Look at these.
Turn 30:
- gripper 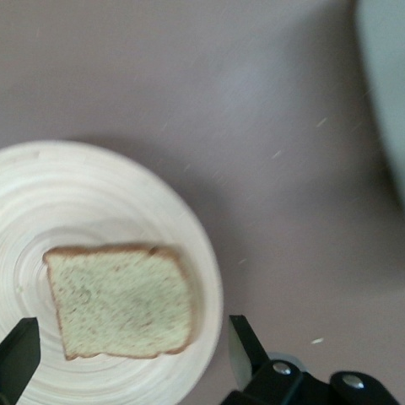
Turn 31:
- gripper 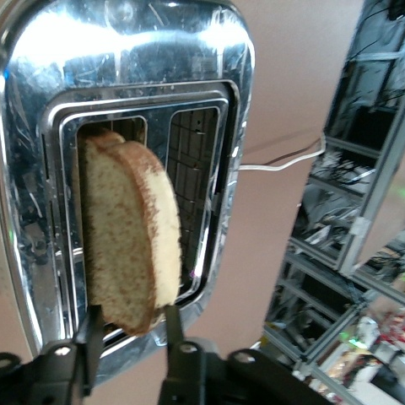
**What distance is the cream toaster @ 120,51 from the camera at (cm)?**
13.0 centimeters.

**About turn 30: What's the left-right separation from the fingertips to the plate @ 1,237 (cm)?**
Left: 14.5 centimeters.

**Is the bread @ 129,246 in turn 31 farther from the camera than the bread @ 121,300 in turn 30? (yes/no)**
No.

